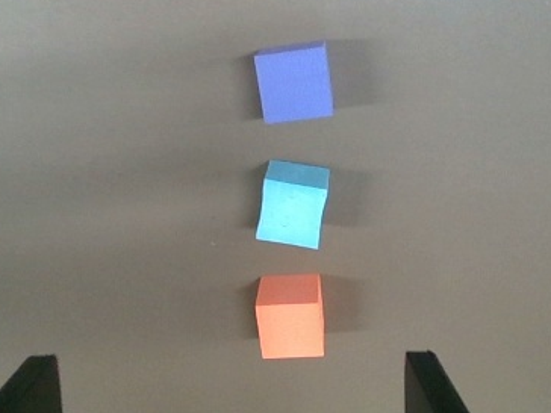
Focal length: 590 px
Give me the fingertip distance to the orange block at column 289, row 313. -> approximately 0.422 meters
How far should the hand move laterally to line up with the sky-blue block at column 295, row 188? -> right: 0.036 meters
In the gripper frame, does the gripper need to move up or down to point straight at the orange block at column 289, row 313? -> down
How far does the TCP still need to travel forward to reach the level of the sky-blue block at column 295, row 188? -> approximately 0.373 meters
